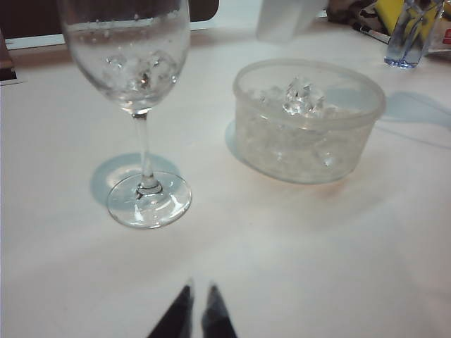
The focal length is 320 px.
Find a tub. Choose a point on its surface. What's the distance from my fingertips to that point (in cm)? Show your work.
Where the fingertips would meet: at (200, 297), depth ≈ 9.5 cm
Tub: at (308, 123), depth ≈ 28.0 cm
Ahead = object depth − fingertip depth = 28.0 − 9.5 = 18.5 cm
Right of the fingertips ≈ 7.6 cm
Down from the fingertips ≈ -7.8 cm
Straight-line distance = √(ahead² + right² + down²) = √(18.5² + 7.6² + (-7.8)²) = 21.5 cm
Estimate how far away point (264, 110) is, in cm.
29.2
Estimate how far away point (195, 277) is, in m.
0.230
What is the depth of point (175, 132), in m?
0.385
